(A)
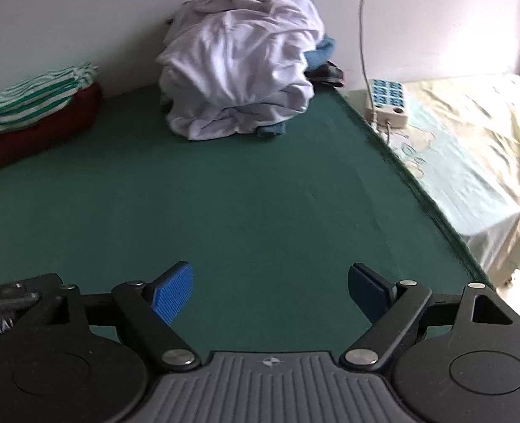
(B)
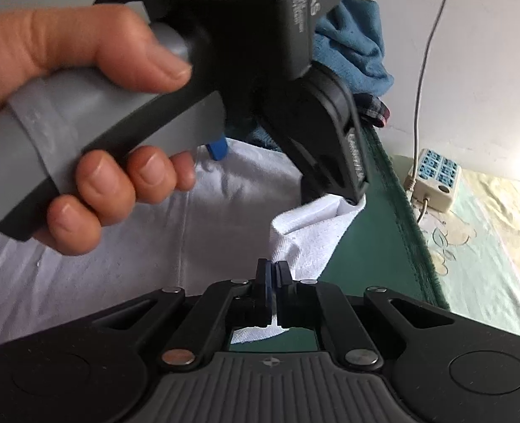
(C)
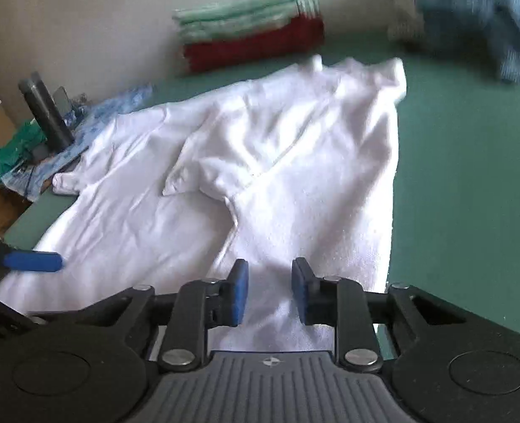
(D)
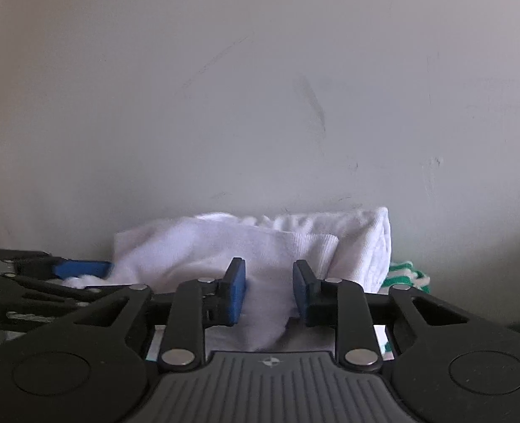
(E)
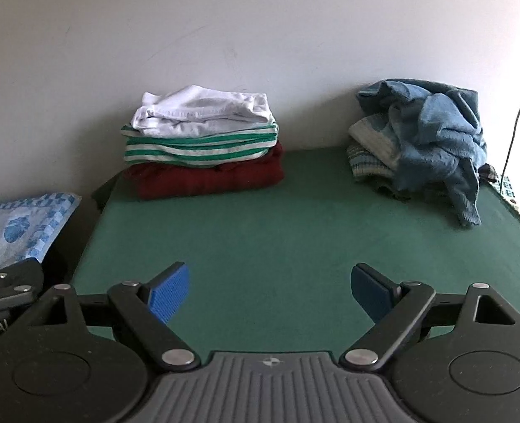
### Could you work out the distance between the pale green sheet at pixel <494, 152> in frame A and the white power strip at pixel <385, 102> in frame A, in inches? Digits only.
10.6

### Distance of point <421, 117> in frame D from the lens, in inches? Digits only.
8.0

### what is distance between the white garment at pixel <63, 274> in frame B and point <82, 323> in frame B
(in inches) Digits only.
5.5

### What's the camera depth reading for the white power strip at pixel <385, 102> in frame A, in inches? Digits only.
23.9

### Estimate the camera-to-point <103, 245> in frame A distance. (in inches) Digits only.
12.1

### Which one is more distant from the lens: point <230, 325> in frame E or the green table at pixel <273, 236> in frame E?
green table at pixel <273, 236> in frame E

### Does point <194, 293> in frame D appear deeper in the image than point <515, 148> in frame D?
nope

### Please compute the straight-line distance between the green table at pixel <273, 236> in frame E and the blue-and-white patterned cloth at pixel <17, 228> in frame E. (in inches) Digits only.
20.4

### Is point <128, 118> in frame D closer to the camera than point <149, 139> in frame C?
yep

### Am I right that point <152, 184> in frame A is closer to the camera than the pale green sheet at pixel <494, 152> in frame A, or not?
yep

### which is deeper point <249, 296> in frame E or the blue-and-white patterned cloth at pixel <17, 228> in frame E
blue-and-white patterned cloth at pixel <17, 228> in frame E

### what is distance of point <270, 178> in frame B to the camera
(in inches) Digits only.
10.7

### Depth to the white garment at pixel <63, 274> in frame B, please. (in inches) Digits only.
6.8

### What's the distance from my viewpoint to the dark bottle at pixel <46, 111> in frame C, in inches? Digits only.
22.0

